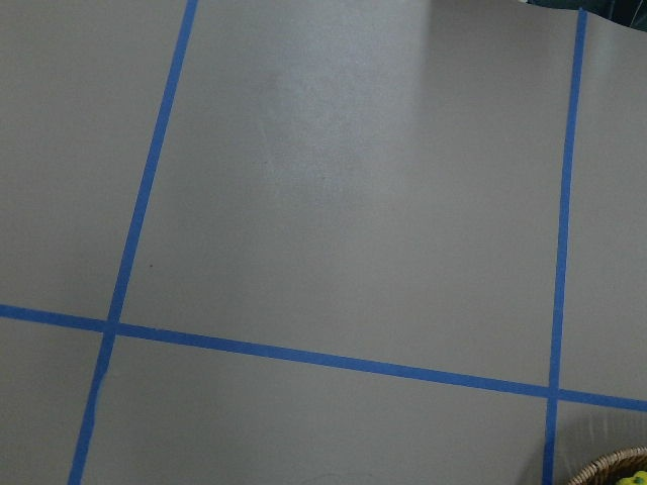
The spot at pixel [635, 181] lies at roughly 48.0cm from the camera.
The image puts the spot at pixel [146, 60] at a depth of 43.7cm.
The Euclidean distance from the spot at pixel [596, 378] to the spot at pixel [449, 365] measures 14.5cm.
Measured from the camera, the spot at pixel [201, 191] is 42.3cm away.
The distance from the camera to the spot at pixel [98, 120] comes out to 42.3cm.
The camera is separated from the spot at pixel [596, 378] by 43.9cm.
